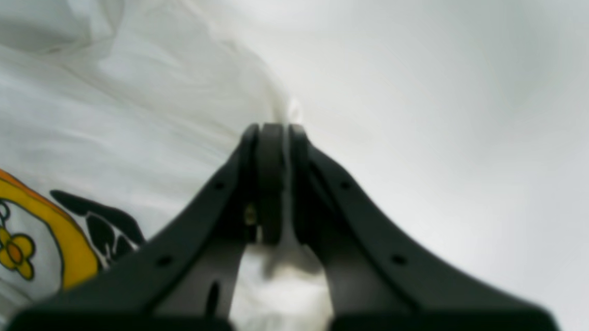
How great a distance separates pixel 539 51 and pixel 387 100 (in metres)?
0.096

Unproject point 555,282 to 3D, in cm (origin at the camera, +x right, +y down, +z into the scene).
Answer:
(17.9, 8.0, 20.2)

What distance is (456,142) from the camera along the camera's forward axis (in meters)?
0.196

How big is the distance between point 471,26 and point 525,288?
0.182 metres

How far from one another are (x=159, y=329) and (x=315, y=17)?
20.1 centimetres

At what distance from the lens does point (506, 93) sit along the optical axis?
0.189m

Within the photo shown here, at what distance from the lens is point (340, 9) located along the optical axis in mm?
191

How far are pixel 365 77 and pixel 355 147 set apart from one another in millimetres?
49

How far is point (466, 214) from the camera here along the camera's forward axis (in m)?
0.201

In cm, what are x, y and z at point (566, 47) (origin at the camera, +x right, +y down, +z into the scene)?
(17.0, -7.4, 18.1)

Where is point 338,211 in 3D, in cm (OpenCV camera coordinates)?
(1.2, 1.2, 7.7)

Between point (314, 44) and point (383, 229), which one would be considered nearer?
point (383, 229)

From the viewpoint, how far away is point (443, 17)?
18.6 cm

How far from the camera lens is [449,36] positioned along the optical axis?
187 mm

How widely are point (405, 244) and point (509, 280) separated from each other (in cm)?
19.8

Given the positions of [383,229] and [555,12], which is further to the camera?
[555,12]

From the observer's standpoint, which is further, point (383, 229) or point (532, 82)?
point (532, 82)

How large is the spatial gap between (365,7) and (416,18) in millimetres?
34

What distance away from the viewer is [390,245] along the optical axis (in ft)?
0.208

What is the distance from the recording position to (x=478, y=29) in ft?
0.606

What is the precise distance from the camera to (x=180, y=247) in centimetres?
6.2
